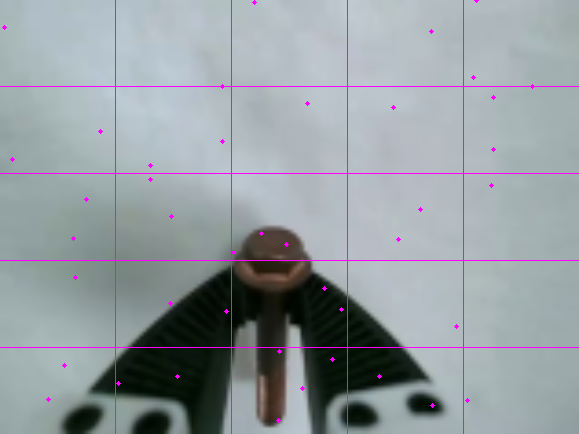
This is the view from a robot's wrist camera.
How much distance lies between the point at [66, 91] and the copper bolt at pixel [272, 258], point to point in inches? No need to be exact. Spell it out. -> three inches
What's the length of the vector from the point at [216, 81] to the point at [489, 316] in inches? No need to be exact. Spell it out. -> five inches
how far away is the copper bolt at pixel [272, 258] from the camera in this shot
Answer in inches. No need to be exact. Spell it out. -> four inches
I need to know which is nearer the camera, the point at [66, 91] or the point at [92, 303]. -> the point at [66, 91]
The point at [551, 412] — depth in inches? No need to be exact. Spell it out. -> six inches
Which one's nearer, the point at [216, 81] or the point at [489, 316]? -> the point at [216, 81]
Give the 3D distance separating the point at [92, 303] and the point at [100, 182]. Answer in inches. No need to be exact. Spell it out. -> two inches
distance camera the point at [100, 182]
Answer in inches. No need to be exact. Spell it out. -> five inches
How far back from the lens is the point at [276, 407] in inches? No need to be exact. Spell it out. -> six inches
